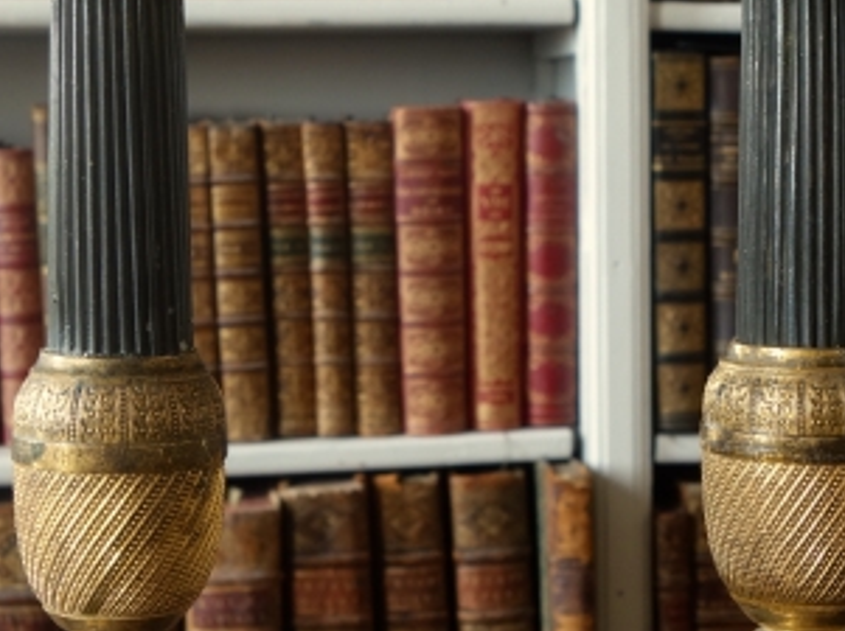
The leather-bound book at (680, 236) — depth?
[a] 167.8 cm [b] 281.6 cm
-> [a] 167.8 cm
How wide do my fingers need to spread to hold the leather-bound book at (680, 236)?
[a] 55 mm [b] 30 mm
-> [b] 30 mm
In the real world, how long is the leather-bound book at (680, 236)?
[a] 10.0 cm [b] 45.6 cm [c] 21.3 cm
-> [c] 21.3 cm
